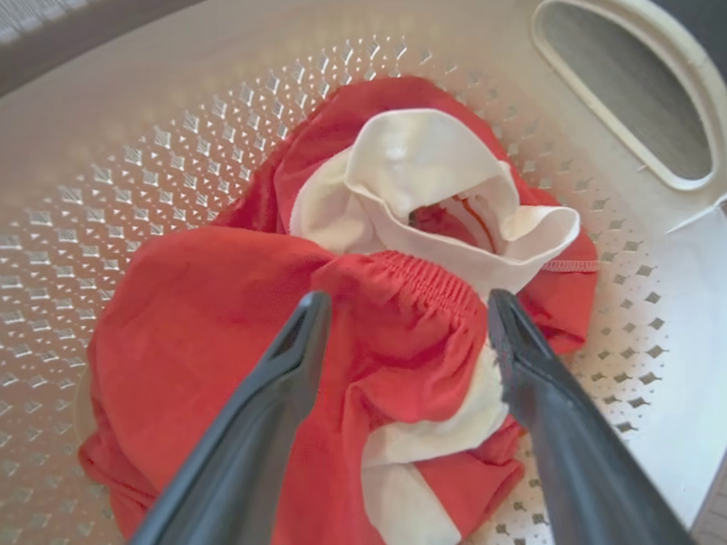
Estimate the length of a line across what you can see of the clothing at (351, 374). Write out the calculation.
Physical span ≈ 18.2 cm
Endpoints: (222, 214), (476, 529)
Span in the image = √((476 - 222)² + (529 - 214)²) = 405 px
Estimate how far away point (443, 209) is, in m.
0.17
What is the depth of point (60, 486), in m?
0.15
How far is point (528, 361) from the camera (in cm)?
8.3
